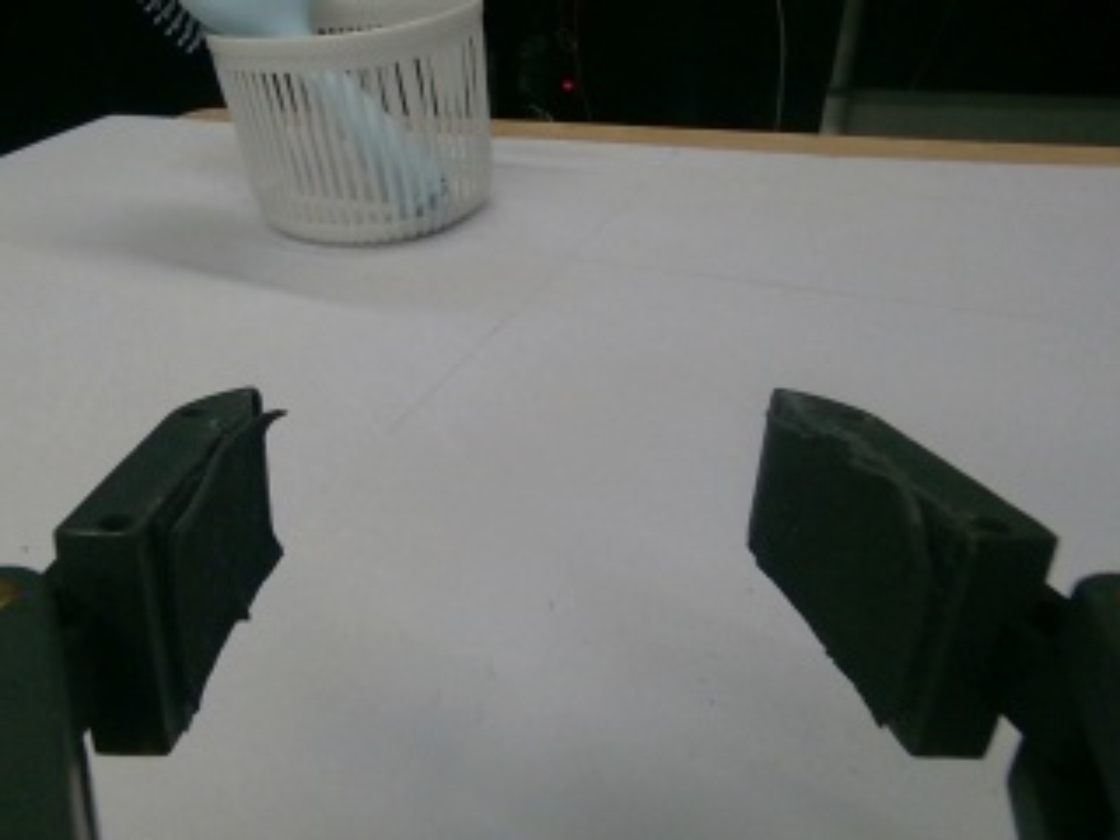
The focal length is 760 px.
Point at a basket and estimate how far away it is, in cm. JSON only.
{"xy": [355, 99], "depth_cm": 31.4}
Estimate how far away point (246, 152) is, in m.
0.37
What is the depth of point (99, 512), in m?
0.07
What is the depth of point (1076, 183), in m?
0.32
